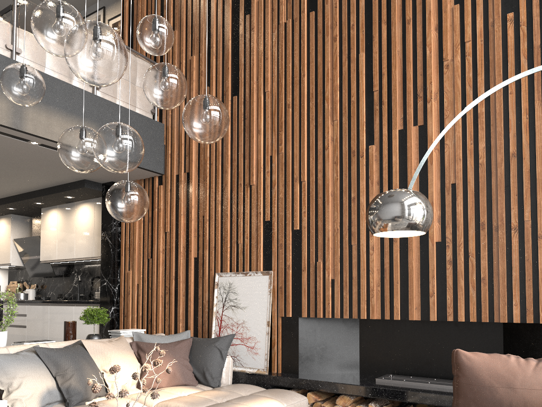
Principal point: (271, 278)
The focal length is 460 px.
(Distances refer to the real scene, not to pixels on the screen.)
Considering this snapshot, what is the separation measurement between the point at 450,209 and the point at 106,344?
120 inches

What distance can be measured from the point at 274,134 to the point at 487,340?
2.74 m

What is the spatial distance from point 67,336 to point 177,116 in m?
2.79

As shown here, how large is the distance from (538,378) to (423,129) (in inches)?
89.0

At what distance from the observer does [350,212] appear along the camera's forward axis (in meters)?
4.17

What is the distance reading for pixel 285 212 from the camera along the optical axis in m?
4.55

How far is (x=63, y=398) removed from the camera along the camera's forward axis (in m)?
3.48

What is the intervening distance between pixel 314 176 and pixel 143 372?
93.5 inches

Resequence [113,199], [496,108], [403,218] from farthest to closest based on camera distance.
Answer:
1. [496,108]
2. [113,199]
3. [403,218]

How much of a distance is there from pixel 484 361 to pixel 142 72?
4.78 m

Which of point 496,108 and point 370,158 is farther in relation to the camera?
point 370,158

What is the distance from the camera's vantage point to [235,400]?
3596mm

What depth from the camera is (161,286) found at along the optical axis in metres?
5.44

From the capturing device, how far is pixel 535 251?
3353 mm

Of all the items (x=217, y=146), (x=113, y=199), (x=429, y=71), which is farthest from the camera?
(x=217, y=146)

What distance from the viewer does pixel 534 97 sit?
133 inches

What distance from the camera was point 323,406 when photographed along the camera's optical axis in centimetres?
406

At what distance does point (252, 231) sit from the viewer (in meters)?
4.73

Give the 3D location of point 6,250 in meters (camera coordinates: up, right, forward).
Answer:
(0.47, -4.30, 7.54)

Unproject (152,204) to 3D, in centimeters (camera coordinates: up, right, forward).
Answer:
(90, -143, 559)

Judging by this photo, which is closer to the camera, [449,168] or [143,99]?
[449,168]

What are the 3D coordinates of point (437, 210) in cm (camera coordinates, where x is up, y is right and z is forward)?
(56, 134, 374)

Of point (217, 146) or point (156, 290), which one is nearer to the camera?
point (217, 146)
